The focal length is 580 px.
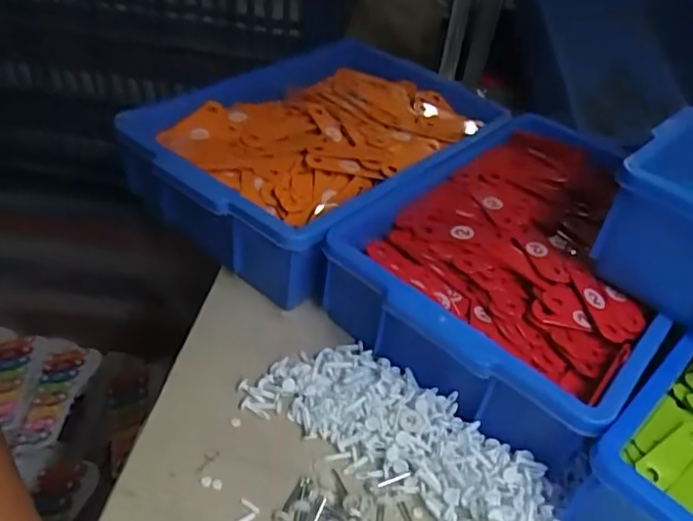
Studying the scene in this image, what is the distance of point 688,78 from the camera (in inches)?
39.56

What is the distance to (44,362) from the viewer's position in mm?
1148

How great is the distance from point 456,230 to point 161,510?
309mm

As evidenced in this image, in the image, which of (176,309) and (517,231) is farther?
(176,309)

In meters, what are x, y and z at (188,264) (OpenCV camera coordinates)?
(-0.278, 0.008, 1.021)

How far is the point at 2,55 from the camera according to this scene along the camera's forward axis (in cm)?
99.2

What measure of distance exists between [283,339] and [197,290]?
1.965 feet

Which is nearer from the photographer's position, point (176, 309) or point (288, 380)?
point (288, 380)

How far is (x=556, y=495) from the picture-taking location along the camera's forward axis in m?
0.408

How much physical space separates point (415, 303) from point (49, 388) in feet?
3.151

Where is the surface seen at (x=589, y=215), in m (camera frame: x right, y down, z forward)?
(0.224, -0.041, 0.534)

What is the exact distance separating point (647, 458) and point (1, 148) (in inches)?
44.38

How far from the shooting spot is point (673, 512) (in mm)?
318

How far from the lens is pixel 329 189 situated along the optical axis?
542 millimetres

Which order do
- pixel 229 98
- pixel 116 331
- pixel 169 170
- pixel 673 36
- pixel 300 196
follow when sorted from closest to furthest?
pixel 169 170 → pixel 300 196 → pixel 229 98 → pixel 673 36 → pixel 116 331

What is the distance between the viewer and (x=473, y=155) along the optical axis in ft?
1.934

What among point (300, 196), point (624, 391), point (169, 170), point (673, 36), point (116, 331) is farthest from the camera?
point (116, 331)

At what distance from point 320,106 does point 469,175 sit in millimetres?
174

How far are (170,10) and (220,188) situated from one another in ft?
1.839

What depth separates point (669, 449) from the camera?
1.345 feet

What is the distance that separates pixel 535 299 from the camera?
1.480ft

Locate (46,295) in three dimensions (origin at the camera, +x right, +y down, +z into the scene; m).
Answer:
(-0.594, 0.069, 1.149)

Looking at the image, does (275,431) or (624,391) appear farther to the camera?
(275,431)
